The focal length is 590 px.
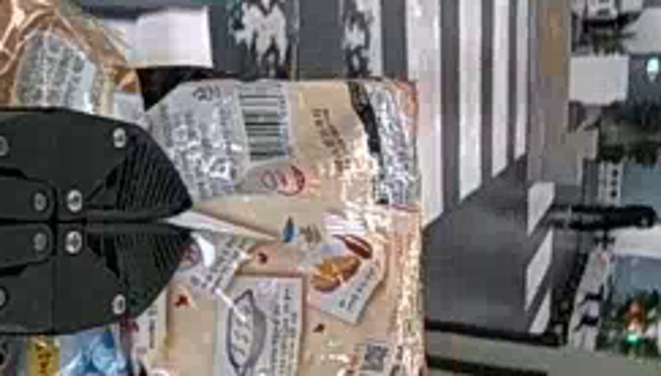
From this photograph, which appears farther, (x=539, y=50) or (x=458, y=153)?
(x=539, y=50)

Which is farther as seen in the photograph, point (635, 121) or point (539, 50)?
point (635, 121)

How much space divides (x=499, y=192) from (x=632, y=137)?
33.792 ft

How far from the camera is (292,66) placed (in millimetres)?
2169

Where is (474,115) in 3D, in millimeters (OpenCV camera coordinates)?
(1062, -525, 4286)

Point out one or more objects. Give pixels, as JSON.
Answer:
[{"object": "striped barcode", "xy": [262, 123]}]

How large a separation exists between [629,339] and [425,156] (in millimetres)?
8987

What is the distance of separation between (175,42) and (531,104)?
6266 mm

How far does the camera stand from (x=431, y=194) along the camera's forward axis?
3.529 metres

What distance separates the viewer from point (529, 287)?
21.885 feet

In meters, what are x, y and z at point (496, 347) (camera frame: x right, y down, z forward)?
(0.909, 0.871, 3.120)

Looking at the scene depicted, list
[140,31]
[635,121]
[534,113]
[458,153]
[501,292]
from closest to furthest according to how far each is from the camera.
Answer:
[140,31], [458,153], [501,292], [534,113], [635,121]

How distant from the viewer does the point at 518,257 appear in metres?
6.071

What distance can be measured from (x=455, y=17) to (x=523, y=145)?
2.652 metres

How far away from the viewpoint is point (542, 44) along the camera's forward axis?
6499mm

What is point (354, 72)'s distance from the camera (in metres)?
2.613

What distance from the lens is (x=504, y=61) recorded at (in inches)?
199.67

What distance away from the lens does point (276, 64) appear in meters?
2.080
